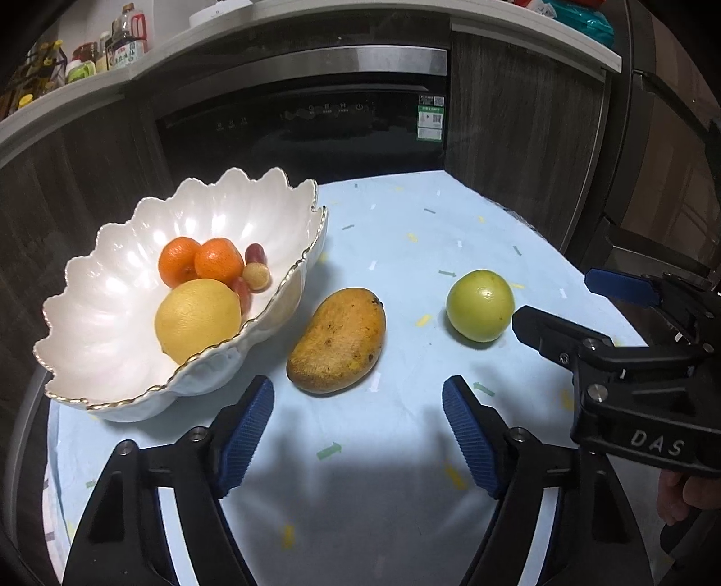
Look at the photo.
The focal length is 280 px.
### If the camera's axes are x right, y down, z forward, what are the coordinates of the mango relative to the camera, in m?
(-0.010, 0.022, 0.153)

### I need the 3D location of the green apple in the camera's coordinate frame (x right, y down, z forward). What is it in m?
(0.076, -0.002, 0.159)

